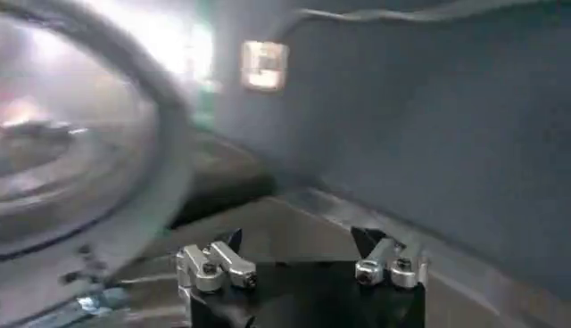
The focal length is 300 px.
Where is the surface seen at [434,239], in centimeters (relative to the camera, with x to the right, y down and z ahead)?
(27.2, 13.1, 53.6)

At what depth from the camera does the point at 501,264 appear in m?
0.473

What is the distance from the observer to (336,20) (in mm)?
608

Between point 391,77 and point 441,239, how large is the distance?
1.020ft

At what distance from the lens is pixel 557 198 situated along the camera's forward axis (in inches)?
16.42

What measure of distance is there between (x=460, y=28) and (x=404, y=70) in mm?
103

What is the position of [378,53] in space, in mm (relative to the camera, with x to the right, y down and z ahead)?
(176, -219, 559)

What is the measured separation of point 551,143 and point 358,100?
31.5 cm

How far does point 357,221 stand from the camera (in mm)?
609

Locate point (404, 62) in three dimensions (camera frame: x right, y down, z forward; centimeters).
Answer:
(21.3, -19.0, 52.9)

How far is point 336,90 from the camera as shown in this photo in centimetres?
63.6

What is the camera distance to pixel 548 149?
0.414m

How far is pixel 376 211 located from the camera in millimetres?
617

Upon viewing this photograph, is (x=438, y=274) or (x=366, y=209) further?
(x=366, y=209)

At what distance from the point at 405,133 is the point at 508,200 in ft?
0.638

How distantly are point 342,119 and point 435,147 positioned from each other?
0.201 metres

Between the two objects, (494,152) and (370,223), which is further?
(370,223)

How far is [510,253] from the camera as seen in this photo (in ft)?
1.521

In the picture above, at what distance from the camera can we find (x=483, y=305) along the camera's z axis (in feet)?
1.343

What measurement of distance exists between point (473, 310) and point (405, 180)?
239 millimetres

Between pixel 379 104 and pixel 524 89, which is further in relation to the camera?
pixel 379 104
